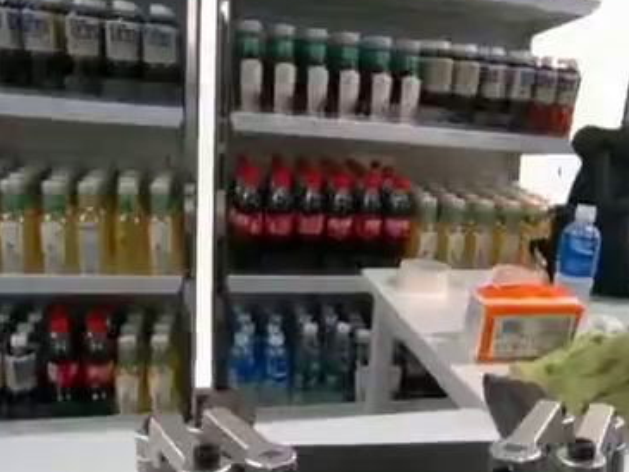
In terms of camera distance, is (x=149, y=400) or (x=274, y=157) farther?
(x=274, y=157)

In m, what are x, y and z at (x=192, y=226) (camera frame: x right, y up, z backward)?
(-0.244, 0.017, -1.177)

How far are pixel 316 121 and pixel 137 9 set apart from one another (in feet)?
1.413

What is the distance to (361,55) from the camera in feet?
4.323

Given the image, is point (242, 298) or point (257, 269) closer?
point (257, 269)

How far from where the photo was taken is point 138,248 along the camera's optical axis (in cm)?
127.7

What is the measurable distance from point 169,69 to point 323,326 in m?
0.684

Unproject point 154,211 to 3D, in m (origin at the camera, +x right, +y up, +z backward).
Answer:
(-0.343, 0.052, -1.269)

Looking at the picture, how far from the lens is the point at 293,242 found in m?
1.348

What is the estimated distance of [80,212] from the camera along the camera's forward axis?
4.093ft

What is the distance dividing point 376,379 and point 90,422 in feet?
2.097

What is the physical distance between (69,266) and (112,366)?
0.240 m

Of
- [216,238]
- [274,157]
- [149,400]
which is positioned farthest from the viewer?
[274,157]

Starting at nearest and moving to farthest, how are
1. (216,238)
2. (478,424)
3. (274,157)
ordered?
(478,424) < (216,238) < (274,157)

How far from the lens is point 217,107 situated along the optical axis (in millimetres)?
1144

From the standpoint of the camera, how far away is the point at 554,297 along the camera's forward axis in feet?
2.583

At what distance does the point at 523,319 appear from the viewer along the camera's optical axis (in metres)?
0.765

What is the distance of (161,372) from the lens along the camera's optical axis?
4.334ft

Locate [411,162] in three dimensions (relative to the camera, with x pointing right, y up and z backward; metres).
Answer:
(0.286, 0.213, -1.675)

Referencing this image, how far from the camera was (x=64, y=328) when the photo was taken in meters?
1.278

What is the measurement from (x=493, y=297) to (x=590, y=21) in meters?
1.471

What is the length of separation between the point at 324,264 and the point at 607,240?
62.8 cm

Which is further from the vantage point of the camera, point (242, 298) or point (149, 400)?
point (242, 298)
